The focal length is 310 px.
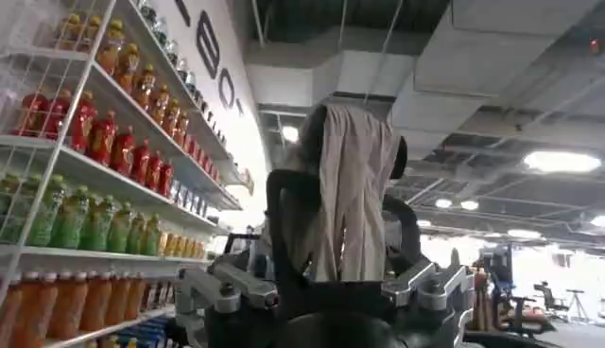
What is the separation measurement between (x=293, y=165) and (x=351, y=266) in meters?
0.197

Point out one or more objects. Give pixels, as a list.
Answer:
- beige cloth (345, 200)

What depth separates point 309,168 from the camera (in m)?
0.540

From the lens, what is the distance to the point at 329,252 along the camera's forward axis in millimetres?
459

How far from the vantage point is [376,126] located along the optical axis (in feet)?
1.836

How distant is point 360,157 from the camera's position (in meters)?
0.518

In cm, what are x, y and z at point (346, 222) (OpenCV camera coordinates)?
(6.2, 6.6, 48.6)

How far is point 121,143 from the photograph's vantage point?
0.784 meters

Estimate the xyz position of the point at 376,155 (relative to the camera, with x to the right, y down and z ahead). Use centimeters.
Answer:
(12.3, -4.3, 54.6)

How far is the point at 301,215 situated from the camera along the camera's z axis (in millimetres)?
524

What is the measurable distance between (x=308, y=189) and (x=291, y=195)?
0.110 ft

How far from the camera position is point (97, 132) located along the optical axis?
2.335 feet

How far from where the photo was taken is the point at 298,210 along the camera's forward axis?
525 millimetres
